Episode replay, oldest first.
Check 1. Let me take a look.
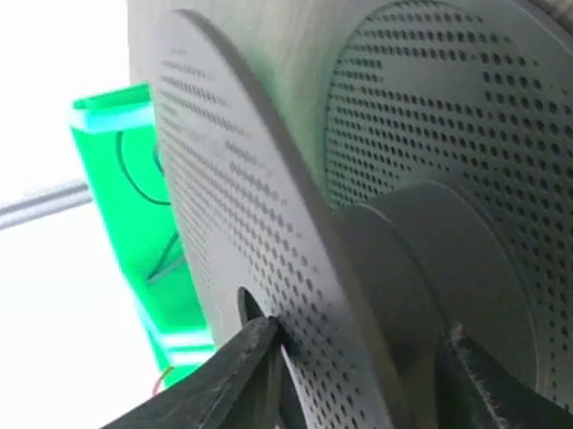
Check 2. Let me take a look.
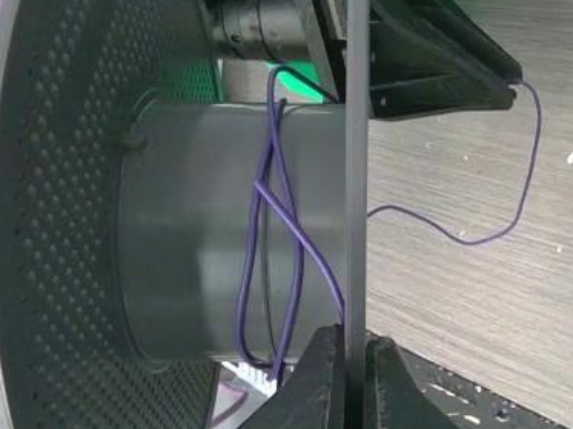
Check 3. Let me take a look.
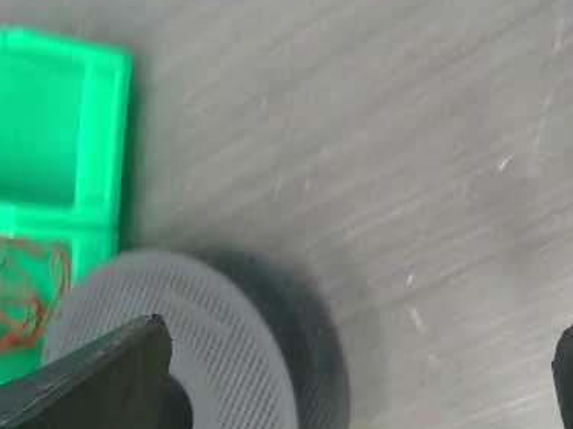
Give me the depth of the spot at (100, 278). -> Approx. 17 in.
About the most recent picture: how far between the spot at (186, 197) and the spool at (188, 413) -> Approx. 6 in.
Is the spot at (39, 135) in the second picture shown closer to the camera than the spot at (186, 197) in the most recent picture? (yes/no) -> Yes.
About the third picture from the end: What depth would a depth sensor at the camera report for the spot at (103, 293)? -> Approx. 37 in.
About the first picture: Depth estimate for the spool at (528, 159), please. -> Approx. 6 in.
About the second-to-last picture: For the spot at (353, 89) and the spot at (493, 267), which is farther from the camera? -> The spot at (493, 267).
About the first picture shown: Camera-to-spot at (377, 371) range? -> Approx. 4 in.
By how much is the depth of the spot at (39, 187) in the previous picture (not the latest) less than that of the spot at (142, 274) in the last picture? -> 11 in.
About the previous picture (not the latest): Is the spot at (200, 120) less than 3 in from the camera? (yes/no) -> No.
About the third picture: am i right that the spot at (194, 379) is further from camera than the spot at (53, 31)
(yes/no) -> No.
